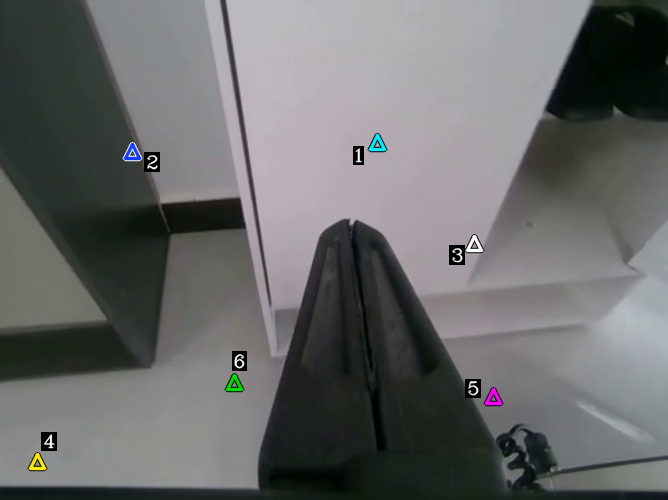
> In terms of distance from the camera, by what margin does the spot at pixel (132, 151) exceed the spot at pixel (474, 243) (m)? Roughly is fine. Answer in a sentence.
Relative to the camera, the spot at pixel (132, 151) is deeper than the spot at pixel (474, 243) by 0.14 m.
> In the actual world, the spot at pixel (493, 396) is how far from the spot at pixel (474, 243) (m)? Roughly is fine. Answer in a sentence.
The Euclidean distance from the spot at pixel (493, 396) to the spot at pixel (474, 243) measures 0.28 m.
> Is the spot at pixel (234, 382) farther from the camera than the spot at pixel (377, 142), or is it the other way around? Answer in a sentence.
Between the spot at pixel (234, 382) and the spot at pixel (377, 142), the greater distance from the camera belongs to the spot at pixel (234, 382).
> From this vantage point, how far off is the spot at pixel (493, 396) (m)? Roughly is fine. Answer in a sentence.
The depth at the spot at pixel (493, 396) is 0.68 m.
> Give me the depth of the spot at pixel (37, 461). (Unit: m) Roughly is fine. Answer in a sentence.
The range from the camera to the spot at pixel (37, 461) is 0.59 m.
